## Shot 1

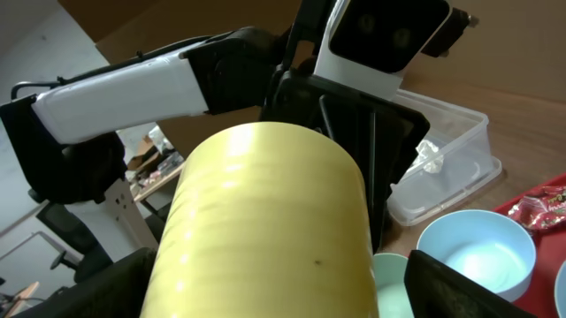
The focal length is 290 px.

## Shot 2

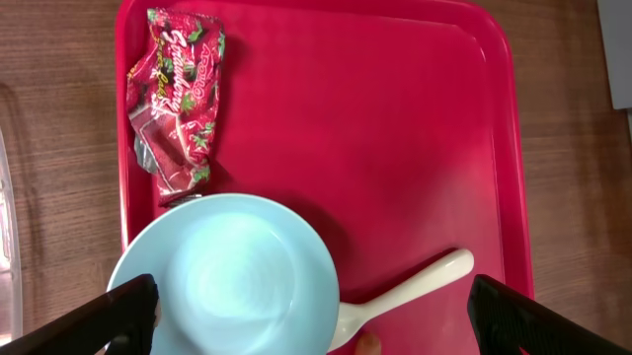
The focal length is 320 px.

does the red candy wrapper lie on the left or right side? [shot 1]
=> right
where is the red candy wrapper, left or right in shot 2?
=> left
